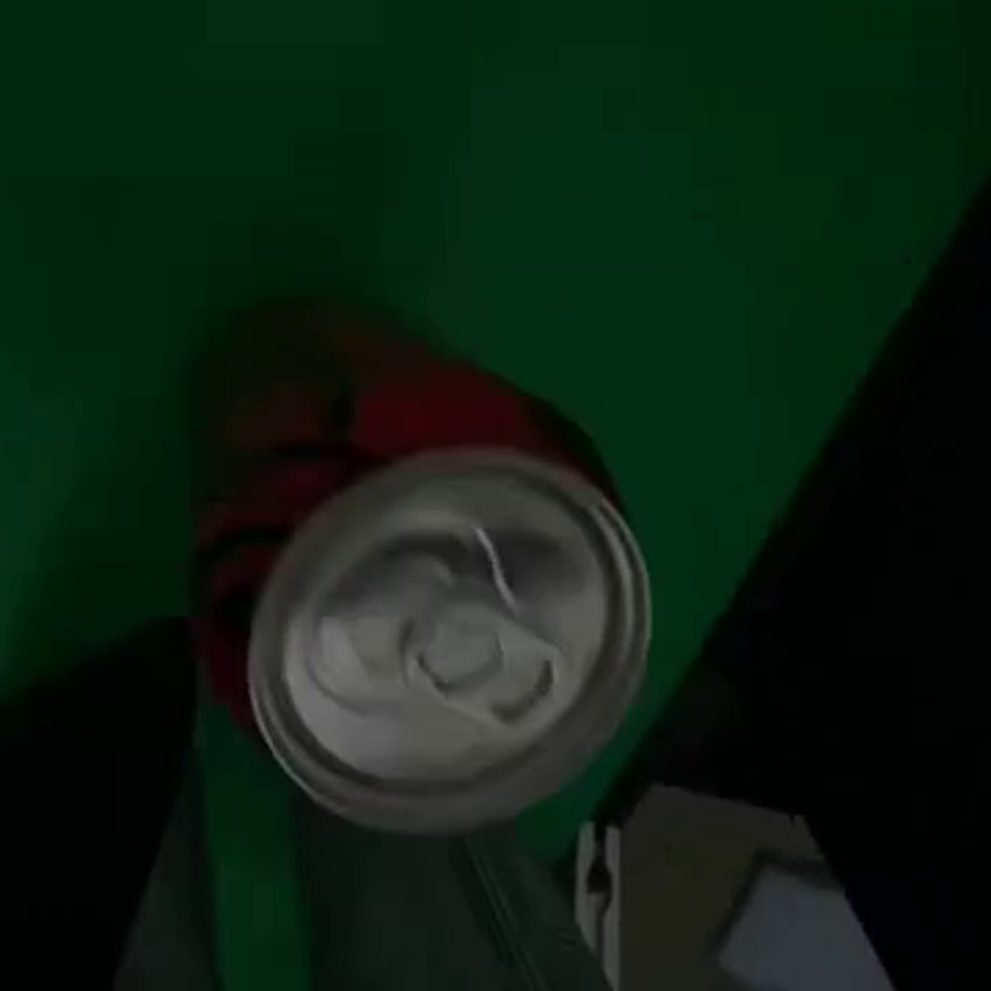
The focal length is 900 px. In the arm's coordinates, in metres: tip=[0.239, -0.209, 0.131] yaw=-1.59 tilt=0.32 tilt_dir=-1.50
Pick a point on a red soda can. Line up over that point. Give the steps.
Red soda can: pixel (425, 620)
Going straight down, the gripper lands at: (454, 639)
Offset right in the picture ≈ -0.004 m
Offset up in the picture ≈ 0.003 m
Picture right, in the arm's axes = (cos(yaw), sin(yaw)) = (cos(-1.59), sin(-1.59)) = (-0.019, -1.000)
Picture up, in the arm's axes = (-sin(yaw), cos(yaw)) = (1.000, -0.019)
Move = offset right × picture right + offset up × picture up = -0.004 × (-0.019, -1.000) + 0.003 × (1.000, -0.019) = (0.003, 0.004) m
New position = tip + move = (0.239, -0.209) + (0.003, 0.004) = (0.242, -0.205) m
Distance to move = √(0.003² + 0.004²) = 0.005 m
Lined up already (within 0.02 m)? 0.005 < 0.02, so yes
